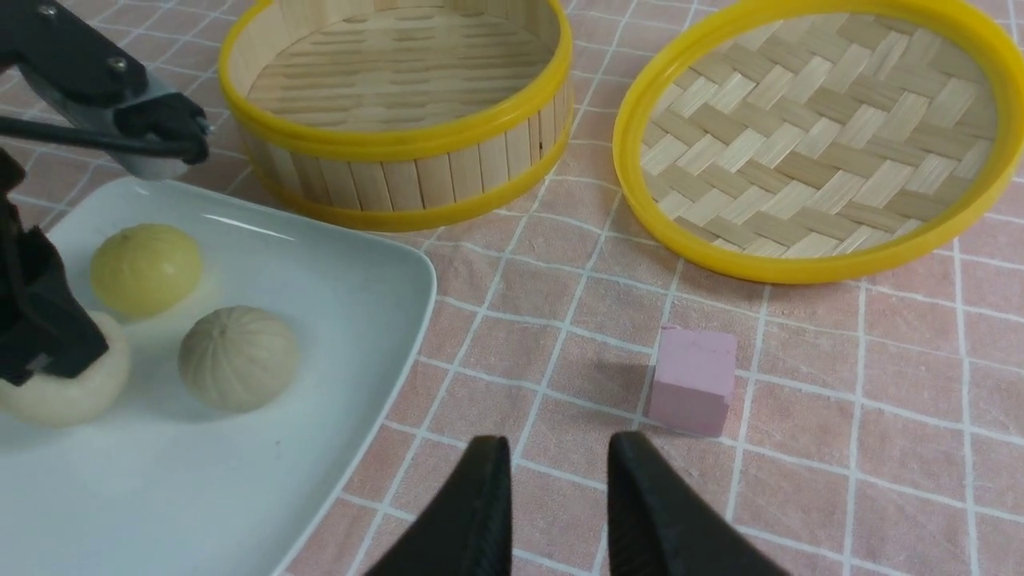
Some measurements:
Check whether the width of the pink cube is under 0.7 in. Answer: Nope.
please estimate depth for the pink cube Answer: 13 in.
